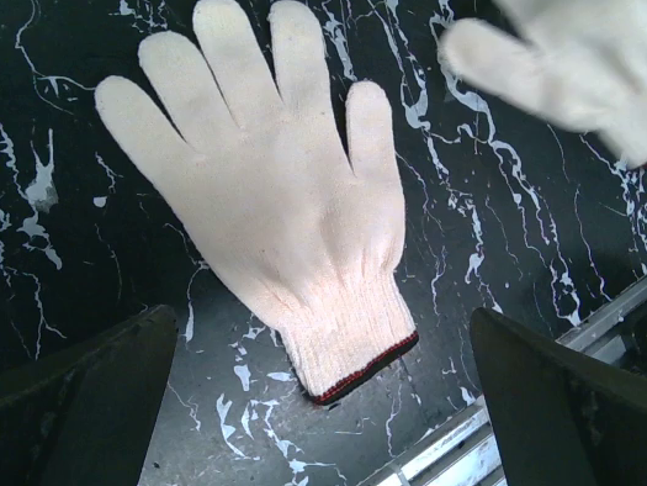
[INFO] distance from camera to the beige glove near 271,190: 0.256m
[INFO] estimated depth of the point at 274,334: 0.256m
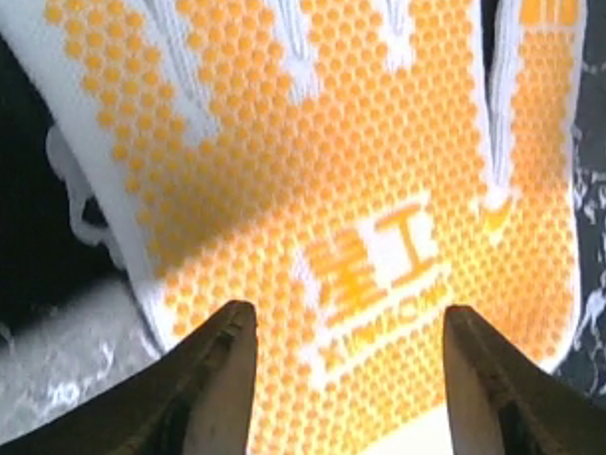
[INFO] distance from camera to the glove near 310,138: 0.177m
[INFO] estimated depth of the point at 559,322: 0.221m
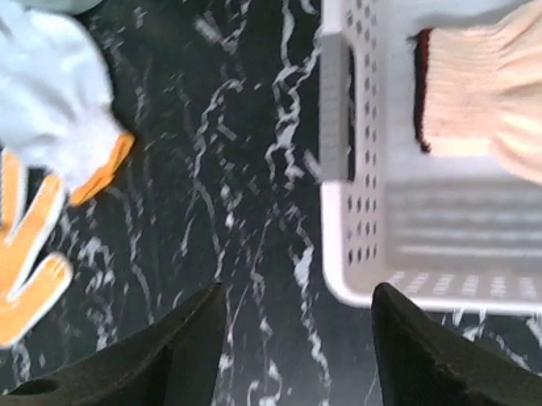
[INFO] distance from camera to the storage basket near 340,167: 0.277m
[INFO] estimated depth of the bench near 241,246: 0.391m
